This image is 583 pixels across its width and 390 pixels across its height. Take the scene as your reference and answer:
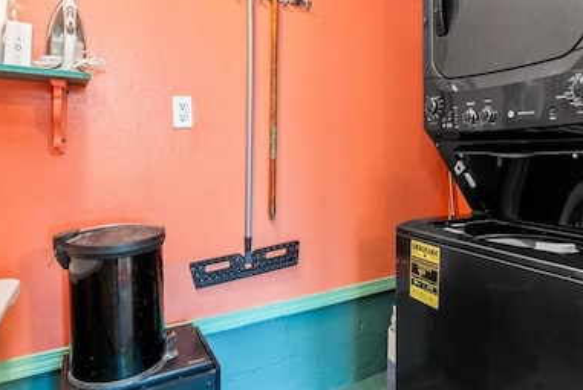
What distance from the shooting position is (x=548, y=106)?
1.10 meters

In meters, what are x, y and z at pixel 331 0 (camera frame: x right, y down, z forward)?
(0.20, -0.96, 2.03)

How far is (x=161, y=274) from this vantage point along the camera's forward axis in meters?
1.50

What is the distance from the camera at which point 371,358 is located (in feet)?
7.85

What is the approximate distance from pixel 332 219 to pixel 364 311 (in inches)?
22.2

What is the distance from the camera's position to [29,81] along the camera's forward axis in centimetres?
156

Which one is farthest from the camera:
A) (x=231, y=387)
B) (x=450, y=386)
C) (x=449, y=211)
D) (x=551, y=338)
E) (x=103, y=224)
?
(x=449, y=211)

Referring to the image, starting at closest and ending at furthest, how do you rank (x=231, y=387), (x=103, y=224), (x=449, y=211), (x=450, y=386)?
(x=450, y=386)
(x=103, y=224)
(x=231, y=387)
(x=449, y=211)

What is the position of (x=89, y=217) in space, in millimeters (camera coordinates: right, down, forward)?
(-735, 75, 1696)

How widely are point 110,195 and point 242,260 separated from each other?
1.97 feet

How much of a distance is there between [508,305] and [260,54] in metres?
1.41

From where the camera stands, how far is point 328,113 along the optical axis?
209cm

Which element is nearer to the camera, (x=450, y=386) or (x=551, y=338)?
(x=551, y=338)

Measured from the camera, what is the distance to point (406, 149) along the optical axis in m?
2.34

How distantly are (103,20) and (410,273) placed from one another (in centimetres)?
147

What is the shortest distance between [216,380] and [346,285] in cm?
96

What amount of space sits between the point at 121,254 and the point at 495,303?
1104 millimetres

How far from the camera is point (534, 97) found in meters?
1.13

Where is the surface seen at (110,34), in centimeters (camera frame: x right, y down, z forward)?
(-67, -61, 165)

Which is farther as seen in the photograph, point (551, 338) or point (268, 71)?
point (268, 71)

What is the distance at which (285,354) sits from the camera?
213cm

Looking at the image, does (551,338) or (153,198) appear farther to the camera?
(153,198)

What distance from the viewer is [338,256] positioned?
2.19 meters
